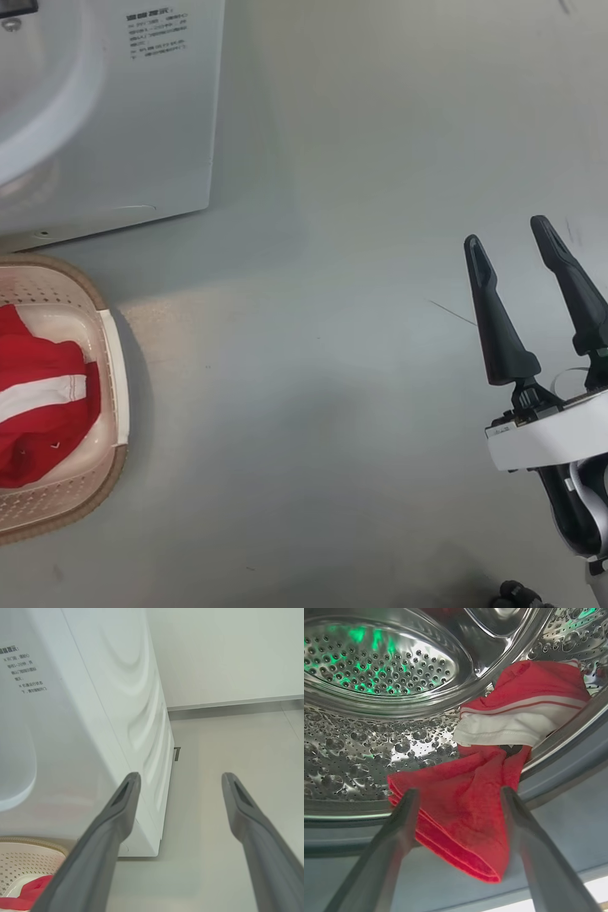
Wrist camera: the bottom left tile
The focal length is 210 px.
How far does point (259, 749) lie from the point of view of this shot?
Somewhere near 73.2 cm.

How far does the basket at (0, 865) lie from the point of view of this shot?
Somewhere near 50.8 cm.

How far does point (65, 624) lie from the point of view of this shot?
Somewhere near 24.0 cm.

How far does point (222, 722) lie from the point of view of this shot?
Somewhere near 92.8 cm.

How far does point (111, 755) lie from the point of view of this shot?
Somewhere near 31.7 cm.

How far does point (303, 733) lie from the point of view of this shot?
Somewhere near 74.1 cm.

